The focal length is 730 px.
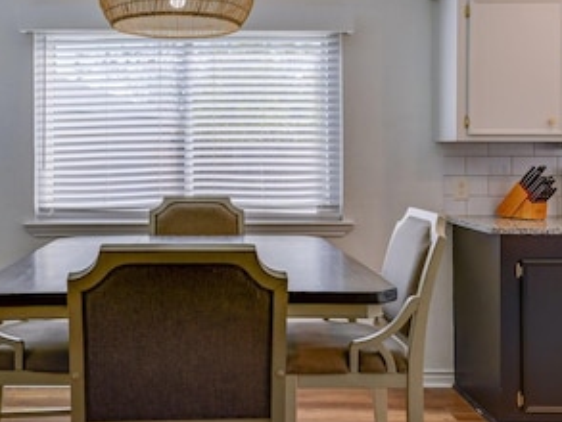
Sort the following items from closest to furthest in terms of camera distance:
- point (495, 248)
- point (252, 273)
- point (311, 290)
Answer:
point (252, 273), point (311, 290), point (495, 248)

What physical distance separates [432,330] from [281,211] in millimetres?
1012

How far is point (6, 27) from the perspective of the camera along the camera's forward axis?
3731 millimetres

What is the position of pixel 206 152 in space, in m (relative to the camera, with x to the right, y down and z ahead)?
(-0.41, -0.32, 3.94)

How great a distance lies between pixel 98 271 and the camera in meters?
1.58

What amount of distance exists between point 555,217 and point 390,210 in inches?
32.4

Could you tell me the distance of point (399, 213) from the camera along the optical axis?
13.3 feet

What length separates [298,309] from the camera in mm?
2215

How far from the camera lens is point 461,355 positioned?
157 inches

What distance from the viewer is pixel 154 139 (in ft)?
12.8

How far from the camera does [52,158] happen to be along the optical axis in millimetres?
3833

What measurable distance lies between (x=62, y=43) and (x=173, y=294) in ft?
8.51

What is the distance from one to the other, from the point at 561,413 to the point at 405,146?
1.45 meters

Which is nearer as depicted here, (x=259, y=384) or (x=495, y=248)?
(x=259, y=384)

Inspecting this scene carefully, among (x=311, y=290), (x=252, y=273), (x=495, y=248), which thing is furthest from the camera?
(x=495, y=248)

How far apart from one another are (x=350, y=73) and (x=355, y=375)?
1.98m

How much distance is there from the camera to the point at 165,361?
1.66 metres

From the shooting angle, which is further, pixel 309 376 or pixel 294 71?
pixel 294 71

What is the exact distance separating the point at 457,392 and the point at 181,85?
2143mm

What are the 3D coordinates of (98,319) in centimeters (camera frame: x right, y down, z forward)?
(-41, 24, 161)

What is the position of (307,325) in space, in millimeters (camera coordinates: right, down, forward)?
(89, 408, 2731)

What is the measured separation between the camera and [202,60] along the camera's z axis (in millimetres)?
3877

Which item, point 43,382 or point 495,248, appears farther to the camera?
point 495,248
